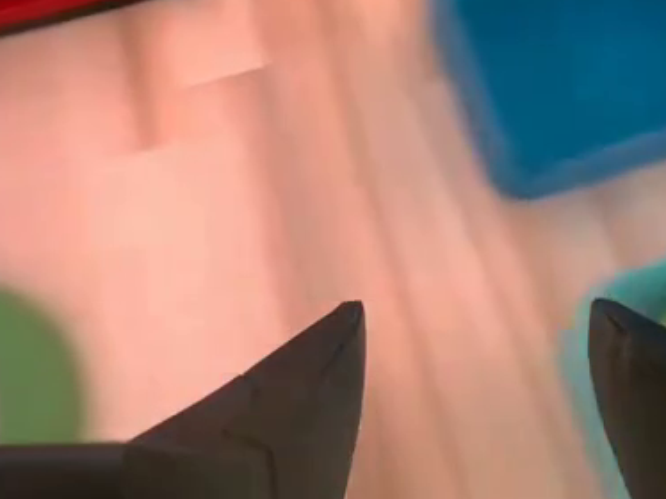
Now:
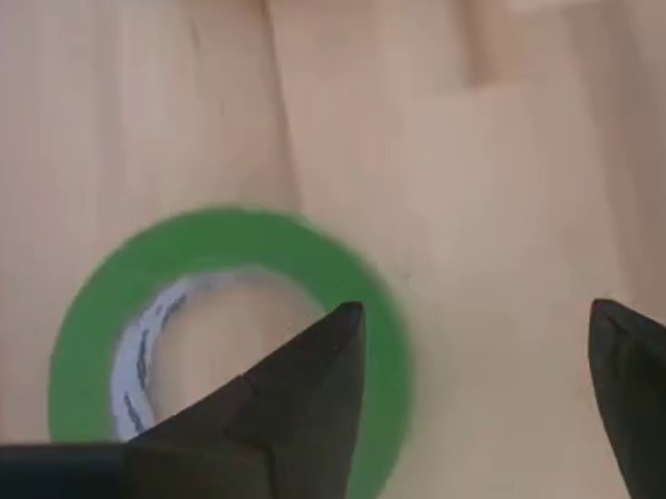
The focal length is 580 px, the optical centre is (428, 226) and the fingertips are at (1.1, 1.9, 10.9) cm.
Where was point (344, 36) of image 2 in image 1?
[29, 118]
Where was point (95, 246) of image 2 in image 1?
out of view
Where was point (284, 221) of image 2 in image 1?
out of view
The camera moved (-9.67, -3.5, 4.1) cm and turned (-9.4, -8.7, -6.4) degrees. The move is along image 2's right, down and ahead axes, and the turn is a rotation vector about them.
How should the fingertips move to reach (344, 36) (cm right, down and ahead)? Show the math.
Match in image 1: (29, 118)
Lens distortion: small
Corrected for the turn = (29, 118) rotated by (9.4, 8.7, 6.4) degrees = (150, -9)
Shift in x = 150 - 344 = -194 px
Pixels from centre = 150 - 428 = -278 px
Depth = (focal length * move right - pixels from centre * move ahead) / shift = (580 * (-9.67) - (-278) * 4.1) / (-194) = (-5608.6 - (-1139.8)) / (-194) = -4468.8 / (-194) = 23.0 cm
Right of the camera = (x - centre x) * depth / focal length = (344 - 428) * 23.0 / 580 = -3.3 cm
Down from the camera = (y - centre y) * depth / focal length = (36 - 226) * 23.0 / 580 = -7.5 cm
From the fingertips = (right, down, depth) - fingertips = (-3.3, -7.5, 23.0) - (1.1, 1.9, 10.9) = (-4.4, -9.4, 12.1) cm
Between the fingers? no
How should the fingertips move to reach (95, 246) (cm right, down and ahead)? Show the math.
Match in image 1: out of view, so can't triangulate
Estimated depth ≈ 22.1 cm
Right of the camera = (x - centre x) * depth / focal length = (95 - 428) * 22.1 / 580 = -12.7 cm
Down from the camera = (y - centre y) * depth / focal length = (246 - 226) * 22.1 / 580 = 0.8 cm
From the fingertips = (right, down, depth) - fingertips = (-12.7, 0.8, 22.1) - (1.1, 1.9, 10.9) = (-13.8, -1.1, 11.2) cm
Between the fingers? no
